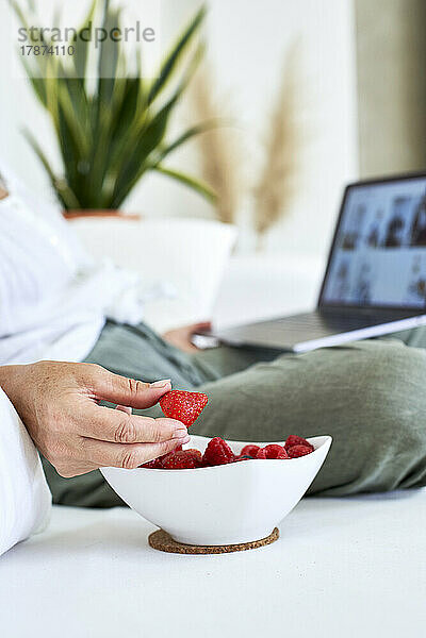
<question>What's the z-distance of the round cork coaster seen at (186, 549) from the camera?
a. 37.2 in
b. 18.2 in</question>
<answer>a</answer>
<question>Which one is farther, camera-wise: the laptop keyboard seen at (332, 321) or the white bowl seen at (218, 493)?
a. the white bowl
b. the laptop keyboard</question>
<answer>b</answer>
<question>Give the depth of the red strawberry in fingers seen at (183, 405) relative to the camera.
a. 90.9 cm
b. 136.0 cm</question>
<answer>a</answer>
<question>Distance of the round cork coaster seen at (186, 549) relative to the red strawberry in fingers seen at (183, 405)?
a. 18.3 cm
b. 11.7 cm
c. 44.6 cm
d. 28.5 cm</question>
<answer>b</answer>
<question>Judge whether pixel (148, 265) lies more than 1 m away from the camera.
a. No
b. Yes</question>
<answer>b</answer>
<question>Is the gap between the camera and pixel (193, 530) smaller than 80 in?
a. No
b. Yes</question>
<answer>b</answer>
